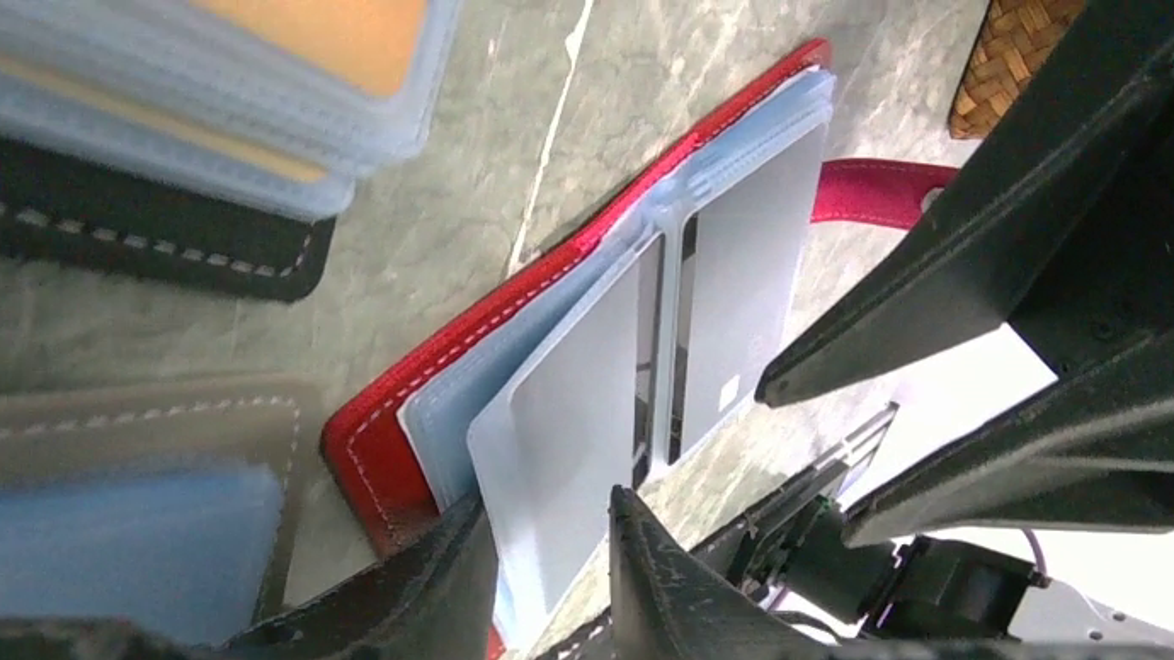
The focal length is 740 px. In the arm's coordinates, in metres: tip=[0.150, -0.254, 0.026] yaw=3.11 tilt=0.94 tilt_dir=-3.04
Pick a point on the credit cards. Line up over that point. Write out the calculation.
Credit cards: at (569, 426)
Spot straight below the gripper: (536, 489)
Error right in the image: about 0.012 m
Error up in the image: about 0.008 m
Image right, in the arm's axes = (cos(yaw), sin(yaw)) = (cos(3.11), sin(3.11)) = (-1.000, 0.032)
Image up, in the arm's axes = (-sin(yaw), cos(yaw)) = (-0.032, -1.000)
Move = error right * image right + error up * image up = 0.012 * (-1.000, 0.032) + 0.008 * (-0.032, -1.000) = (-0.012, -0.008) m
Target = tip + move = (0.150, -0.254) + (-0.012, -0.008) = (0.138, -0.262) m
Length of the move = sqrt((-0.012)^2 + (-0.008)^2) = 0.014 m
Lined up to begin with (within 0.02 m)? 0.014 < 0.02, so yes
